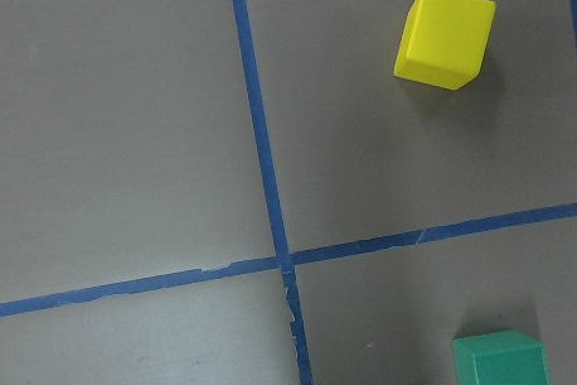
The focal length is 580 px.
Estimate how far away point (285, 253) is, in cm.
43.4
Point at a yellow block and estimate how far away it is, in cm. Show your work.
Pixel: (449, 23)
Endpoints: (405, 28), (484, 48)
Size in the image = sqrt((484 - 405)**2 + (48 - 28)**2) = 81 px
True size ~ 5.3 cm
Distance from the camera = focal length * true size / size in the image = 580 * 5.3 / 81 = 38.0 cm
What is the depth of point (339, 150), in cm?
43.1
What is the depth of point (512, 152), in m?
0.429
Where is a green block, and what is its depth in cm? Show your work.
Pixel: (502, 370)
Endpoints: (457, 383), (547, 370)
Size in the image = sqrt((547 - 457)**2 + (383 - 370)**2) = 91 px
True size ~ 6.3 cm
Distance from the camera = focal length * true size / size in the image = 580 * 6.3 / 91 = 40.2 cm
